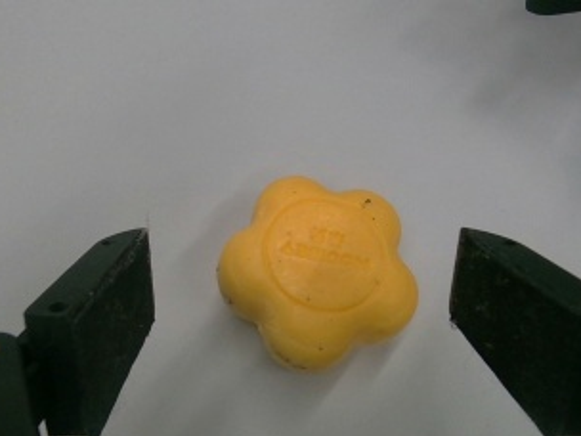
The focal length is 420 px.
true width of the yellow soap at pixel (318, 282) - 6.0 cm
